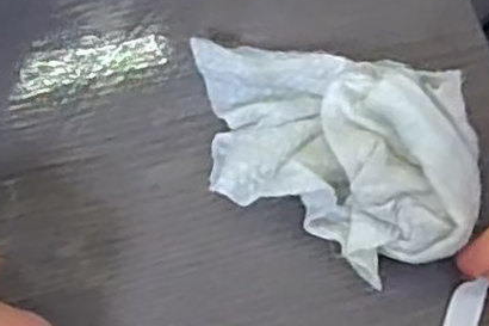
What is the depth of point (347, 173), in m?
0.224
